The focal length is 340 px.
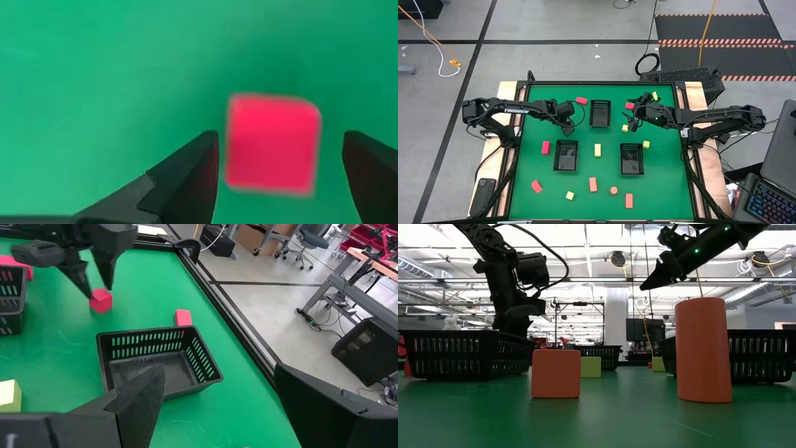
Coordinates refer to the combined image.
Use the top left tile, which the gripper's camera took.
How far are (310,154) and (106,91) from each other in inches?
3.68

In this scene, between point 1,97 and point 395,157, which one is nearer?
point 395,157

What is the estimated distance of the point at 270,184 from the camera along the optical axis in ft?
0.455

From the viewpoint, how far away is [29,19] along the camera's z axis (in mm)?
159

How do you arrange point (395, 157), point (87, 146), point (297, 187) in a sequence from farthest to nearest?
point (87, 146) > point (297, 187) > point (395, 157)

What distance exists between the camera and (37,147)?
0.543 feet

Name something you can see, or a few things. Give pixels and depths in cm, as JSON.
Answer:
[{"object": "pink-red cube", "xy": [270, 143], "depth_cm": 13.6}]

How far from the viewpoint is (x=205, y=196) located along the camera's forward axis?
90mm

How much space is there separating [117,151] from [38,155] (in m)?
0.037

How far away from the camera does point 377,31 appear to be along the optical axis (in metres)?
0.136

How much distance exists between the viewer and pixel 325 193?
148mm

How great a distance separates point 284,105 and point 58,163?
10.6 cm

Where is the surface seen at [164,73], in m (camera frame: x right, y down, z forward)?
(-0.015, -0.017, 0.153)

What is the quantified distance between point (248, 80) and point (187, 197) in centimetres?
8.3

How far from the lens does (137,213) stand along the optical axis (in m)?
0.062

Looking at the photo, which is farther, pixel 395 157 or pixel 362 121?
pixel 362 121

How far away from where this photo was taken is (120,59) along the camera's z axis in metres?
0.155

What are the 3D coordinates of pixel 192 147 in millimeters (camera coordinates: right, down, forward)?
(-1, 9, 93)
